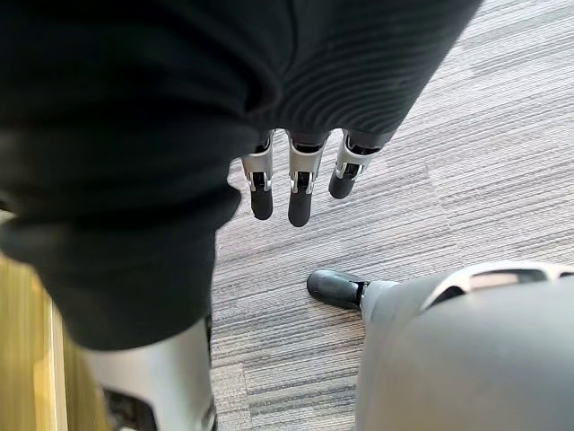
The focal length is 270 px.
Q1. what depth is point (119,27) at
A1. 3.4 cm.

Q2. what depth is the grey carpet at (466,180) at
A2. 50.2 cm.

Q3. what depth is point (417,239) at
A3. 50.5 cm.

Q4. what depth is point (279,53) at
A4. 4.8 cm.

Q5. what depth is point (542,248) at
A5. 45.2 cm.

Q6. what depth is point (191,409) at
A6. 6.4 cm.

